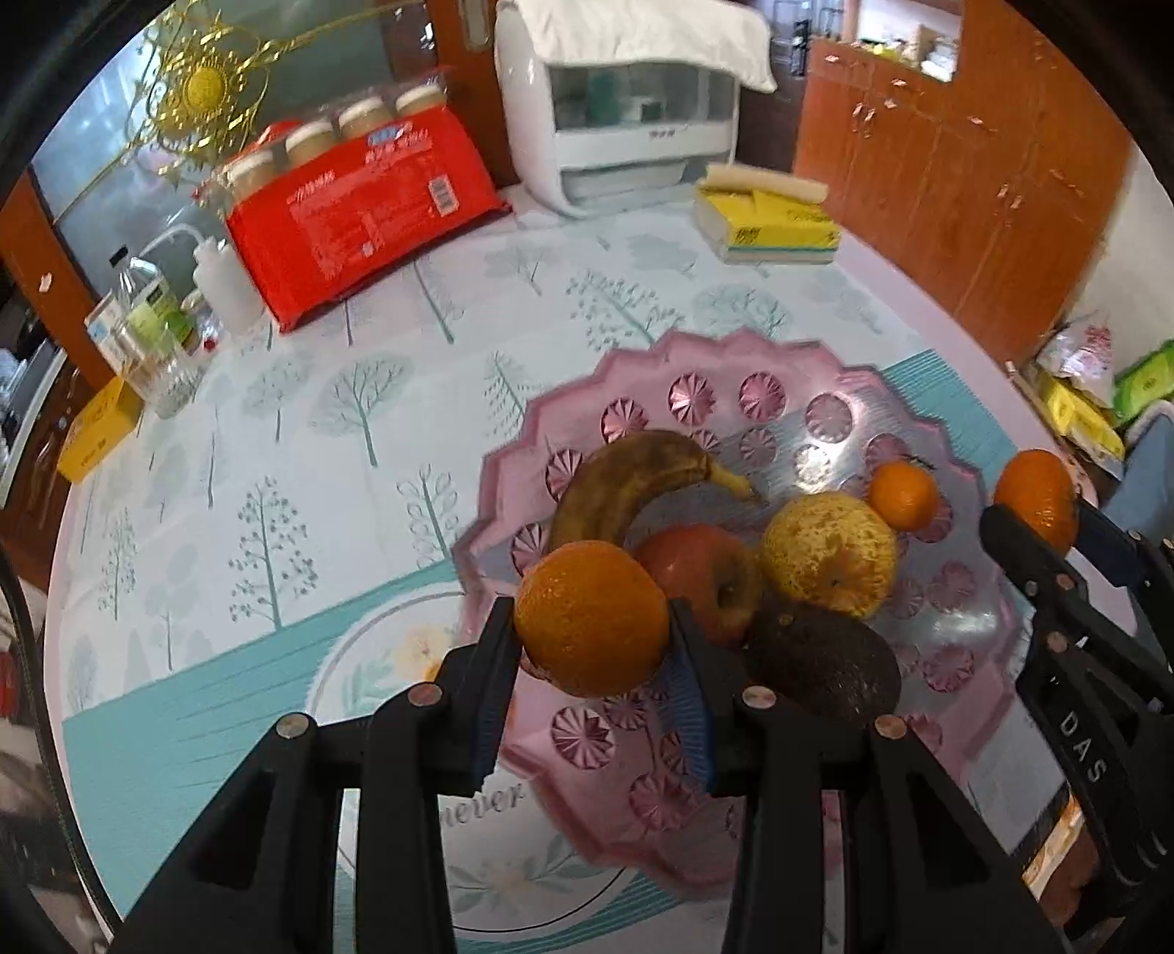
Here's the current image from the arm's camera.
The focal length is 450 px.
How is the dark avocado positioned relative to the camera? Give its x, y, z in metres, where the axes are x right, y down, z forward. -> (0.092, 0.062, 0.147)
